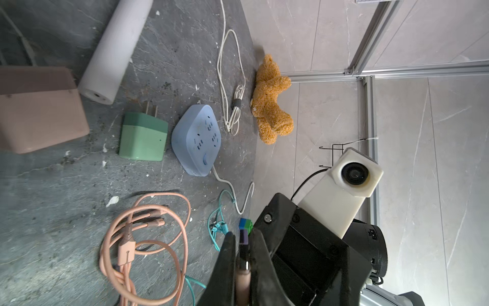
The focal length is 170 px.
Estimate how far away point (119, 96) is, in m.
0.18
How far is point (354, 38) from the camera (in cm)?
60.3
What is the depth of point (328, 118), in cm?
76.9
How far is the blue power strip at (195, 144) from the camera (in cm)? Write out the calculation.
True span ≈ 11.0 cm
Edge pixels: (194, 175), (198, 104)
Span in the image = √((198 - 194)² + (175 - 104)²) = 71 px
Depth = focal length × true span / span in the image = 170 × 11.0 / 71 = 26.3 cm
